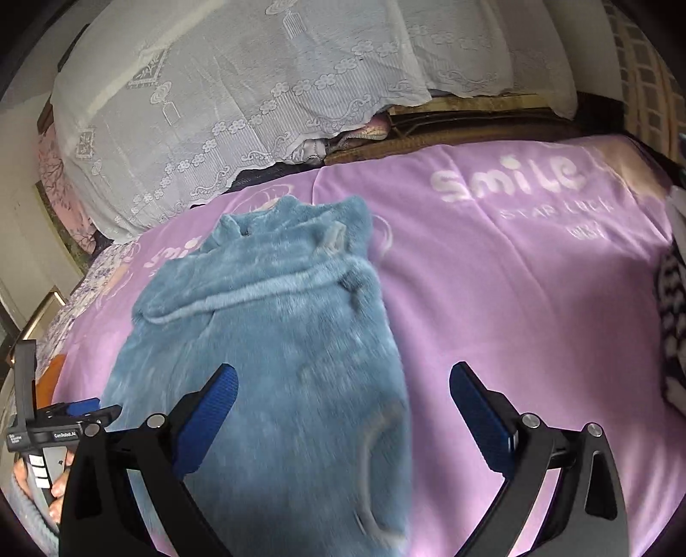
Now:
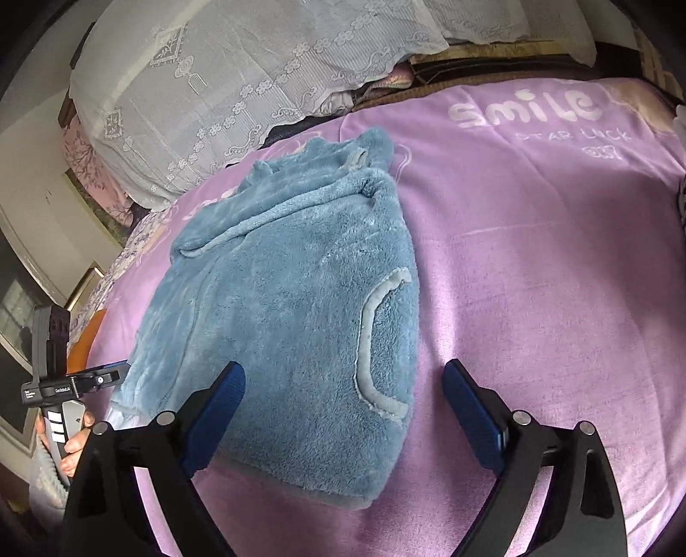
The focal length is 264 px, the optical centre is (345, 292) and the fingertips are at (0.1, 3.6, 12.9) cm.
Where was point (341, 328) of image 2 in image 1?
[336, 463]
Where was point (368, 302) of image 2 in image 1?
[362, 440]
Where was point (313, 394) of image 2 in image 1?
[315, 524]
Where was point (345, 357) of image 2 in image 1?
[344, 494]
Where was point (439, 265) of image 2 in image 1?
[432, 390]
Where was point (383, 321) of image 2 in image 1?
[380, 463]
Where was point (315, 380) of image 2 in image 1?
[316, 511]
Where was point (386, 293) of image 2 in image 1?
[380, 434]
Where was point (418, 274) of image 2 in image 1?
[409, 400]
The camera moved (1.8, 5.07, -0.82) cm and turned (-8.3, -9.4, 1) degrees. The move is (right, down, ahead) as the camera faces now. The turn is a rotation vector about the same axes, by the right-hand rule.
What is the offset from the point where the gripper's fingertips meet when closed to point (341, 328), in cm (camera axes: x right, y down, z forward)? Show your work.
In image 1: (336, 463)
Lens distortion: too large to triangulate
Estimated depth: about 12.9 cm
Right of the camera = (x - centre x) * depth / focal length = (341 - 345) * 12.9 / 264 = -0.2 cm
Down from the camera = (y - centre y) * depth / focal length = (328 - 292) * 12.9 / 264 = 1.8 cm
Offset = (right, down, depth) - fingertips = (-0.2, 1.8, 12.9) - (0.1, 3.6, 12.9) = (-0.3, -1.8, 0.0) cm
Between the fingers? no
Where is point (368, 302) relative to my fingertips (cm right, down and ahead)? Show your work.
In image 1: (362, 440)
Lens distortion: too large to triangulate
Estimated depth: about 13.1 cm
Right of the camera = (x - centre x) * depth / focal length = (368 - 345) * 13.1 / 264 = 1.1 cm
Down from the camera = (y - centre y) * depth / focal length = (302 - 292) * 13.1 / 264 = 0.5 cm
Offset = (right, down, depth) - fingertips = (1.1, 0.5, 13.1) - (0.1, 3.6, 12.9) = (1.0, -3.1, 0.2) cm
Between the fingers? no
